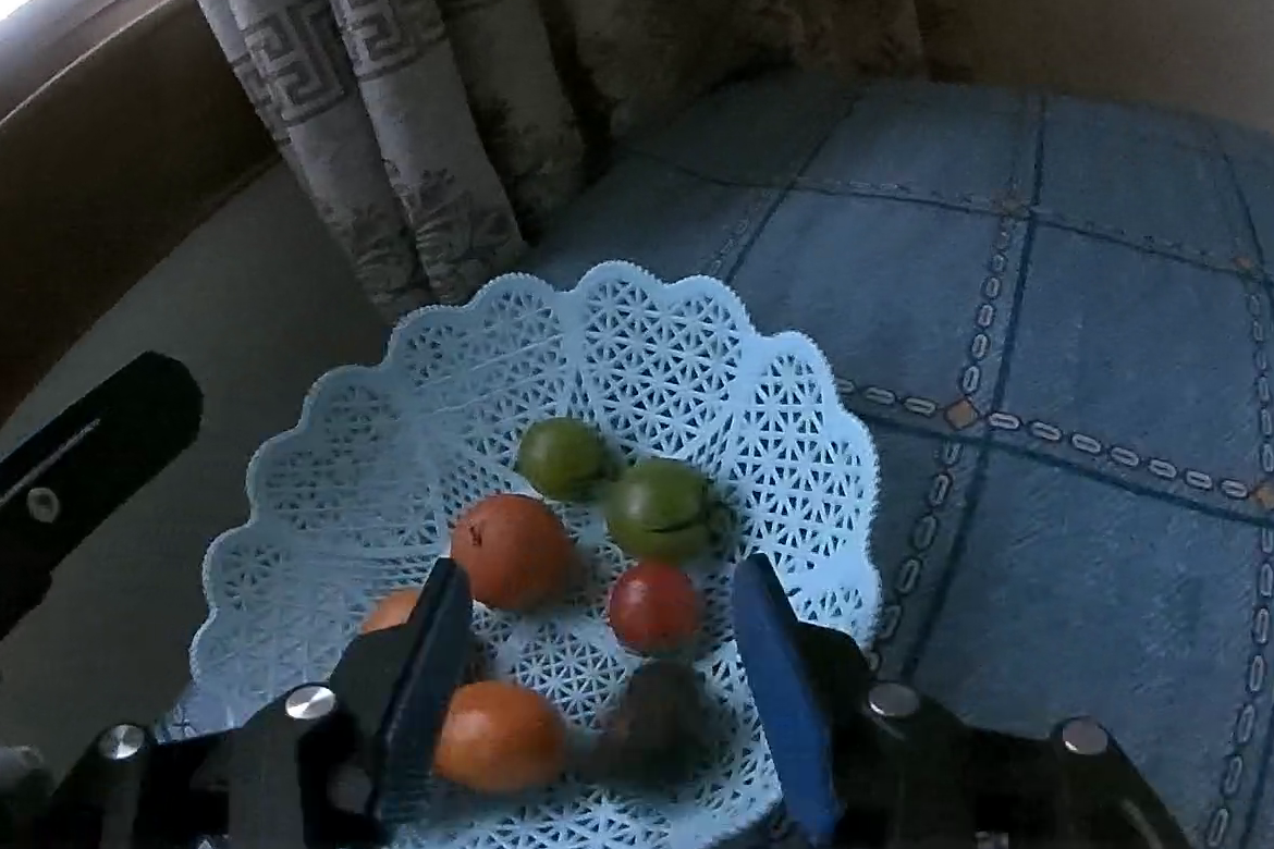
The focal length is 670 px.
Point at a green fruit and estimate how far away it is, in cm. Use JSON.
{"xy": [562, 456], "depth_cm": 22.9}
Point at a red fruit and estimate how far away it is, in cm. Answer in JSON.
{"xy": [652, 604], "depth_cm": 18.2}
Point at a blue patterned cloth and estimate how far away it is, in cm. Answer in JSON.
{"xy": [1161, 373], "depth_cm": 18.7}
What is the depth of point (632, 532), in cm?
20.0
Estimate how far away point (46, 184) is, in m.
0.223
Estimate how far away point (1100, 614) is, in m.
0.150
